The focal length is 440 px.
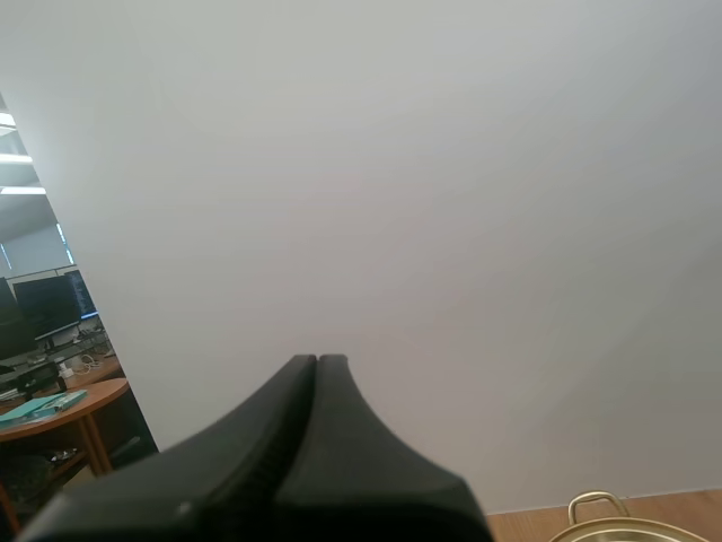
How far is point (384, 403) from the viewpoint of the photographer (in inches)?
22.07

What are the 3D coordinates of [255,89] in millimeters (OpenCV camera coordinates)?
(-130, -207, 502)

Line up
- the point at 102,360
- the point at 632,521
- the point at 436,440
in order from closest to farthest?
1. the point at 632,521
2. the point at 436,440
3. the point at 102,360

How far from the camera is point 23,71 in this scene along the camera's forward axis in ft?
1.771

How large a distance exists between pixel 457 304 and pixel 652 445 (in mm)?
281

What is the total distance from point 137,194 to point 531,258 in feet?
1.597

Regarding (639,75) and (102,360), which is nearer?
(639,75)

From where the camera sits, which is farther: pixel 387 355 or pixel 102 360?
pixel 102 360

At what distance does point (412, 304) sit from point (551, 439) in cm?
23.6

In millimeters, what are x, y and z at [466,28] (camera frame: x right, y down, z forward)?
(102, -252, 456)

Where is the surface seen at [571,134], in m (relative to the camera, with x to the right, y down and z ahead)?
(0.214, -0.143, 0.461)

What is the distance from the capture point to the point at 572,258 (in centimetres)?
48.6

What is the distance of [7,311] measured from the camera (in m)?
1.816

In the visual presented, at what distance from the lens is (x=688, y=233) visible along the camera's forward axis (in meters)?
0.458

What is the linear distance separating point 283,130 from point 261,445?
484 mm

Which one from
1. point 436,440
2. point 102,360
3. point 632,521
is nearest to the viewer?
point 632,521

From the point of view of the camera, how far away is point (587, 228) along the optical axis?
1.565ft

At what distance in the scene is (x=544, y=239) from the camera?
0.487 meters

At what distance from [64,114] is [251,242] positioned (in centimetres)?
28.5

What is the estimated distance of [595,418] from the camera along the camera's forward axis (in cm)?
51.4

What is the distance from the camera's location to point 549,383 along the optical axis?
0.516 metres

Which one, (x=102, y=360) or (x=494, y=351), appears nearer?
(x=494, y=351)

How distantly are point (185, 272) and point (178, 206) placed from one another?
0.086m
